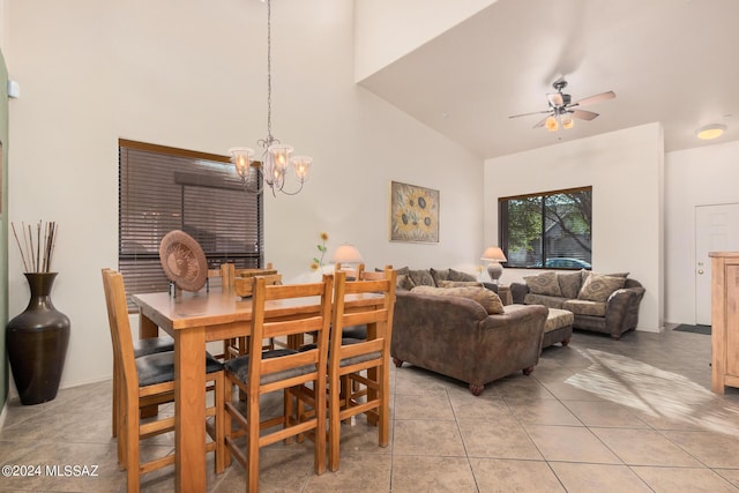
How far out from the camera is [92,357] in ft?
10.4

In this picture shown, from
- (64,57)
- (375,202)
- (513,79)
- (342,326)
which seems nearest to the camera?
(342,326)

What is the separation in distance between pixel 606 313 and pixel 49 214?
6179mm

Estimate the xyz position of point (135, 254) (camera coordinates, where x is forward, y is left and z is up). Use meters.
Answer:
(3.44, 2.23, -0.08)

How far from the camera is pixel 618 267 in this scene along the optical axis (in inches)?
217

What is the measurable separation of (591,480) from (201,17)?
495cm

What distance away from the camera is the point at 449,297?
9.80 feet

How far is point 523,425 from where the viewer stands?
2.38m

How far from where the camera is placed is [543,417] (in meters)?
2.50

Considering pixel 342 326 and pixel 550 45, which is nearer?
pixel 342 326

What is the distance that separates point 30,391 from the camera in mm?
2639

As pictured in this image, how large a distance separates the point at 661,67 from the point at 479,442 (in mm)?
4401

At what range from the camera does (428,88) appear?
507 centimetres

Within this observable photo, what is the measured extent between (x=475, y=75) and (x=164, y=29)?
351cm

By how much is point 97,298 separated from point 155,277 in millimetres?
490

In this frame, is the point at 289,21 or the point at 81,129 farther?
the point at 289,21

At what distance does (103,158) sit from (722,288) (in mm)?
5302

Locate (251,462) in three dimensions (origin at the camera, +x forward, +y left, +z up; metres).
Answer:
(1.61, 0.53, -0.96)

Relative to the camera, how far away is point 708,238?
17.7 ft

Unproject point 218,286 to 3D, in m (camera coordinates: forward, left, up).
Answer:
(3.09, 1.29, -0.35)

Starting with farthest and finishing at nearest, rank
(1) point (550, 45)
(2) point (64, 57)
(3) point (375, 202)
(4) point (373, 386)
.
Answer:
(3) point (375, 202) > (1) point (550, 45) > (2) point (64, 57) > (4) point (373, 386)

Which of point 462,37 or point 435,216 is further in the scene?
point 435,216

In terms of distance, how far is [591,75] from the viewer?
4.19m
